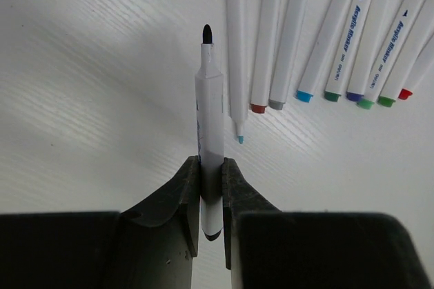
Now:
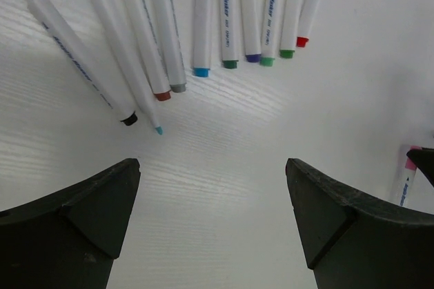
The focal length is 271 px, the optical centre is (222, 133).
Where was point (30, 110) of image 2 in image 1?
[144, 86]
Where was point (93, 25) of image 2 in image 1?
[224, 26]
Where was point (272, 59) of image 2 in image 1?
[372, 103]
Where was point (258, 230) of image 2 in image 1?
hidden
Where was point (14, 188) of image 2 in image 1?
[105, 152]
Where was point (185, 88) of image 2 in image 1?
[283, 107]
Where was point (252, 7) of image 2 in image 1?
[370, 49]
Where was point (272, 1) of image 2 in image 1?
[391, 47]
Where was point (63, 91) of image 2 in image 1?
[177, 78]
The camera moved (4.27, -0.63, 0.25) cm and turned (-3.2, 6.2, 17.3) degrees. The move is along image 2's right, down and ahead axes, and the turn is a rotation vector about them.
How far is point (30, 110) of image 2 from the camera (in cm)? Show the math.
Match in image 1: (144, 86)
Lens distortion: small
Without the rotation = (144, 86) rotated by (3.2, -6.2, -17.3) degrees = (97, 99)
Parallax in x = 97 - 30 = 67 px
Pixels from centre = 97 - 222 = -125 px
Depth = (focal length × move right - pixels from centre × move ahead) / parallax = (271 × 4.27 - (-125) × 0.25) / 67 = (1157.17 - (-31.25)) / 67 = 1188.42 / 67 = 17.7 cm
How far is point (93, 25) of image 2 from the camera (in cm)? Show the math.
Match in image 1: (224, 26)
Lens distortion: small
Without the rotation = (224, 26) rotated by (3.2, -6.2, -17.3) degrees = (159, 16)
Parallax in x = 159 - 93 = 66 px
Pixels from centre = 159 - 222 = -63 px
Depth = (focal length × move right - pixels from centre × move ahead) / parallax = (271 × 4.27 - (-63) × 0.25) / 66 = (1157.17 - (-15.75)) / 66 = 1172.92 / 66 = 17.8 cm
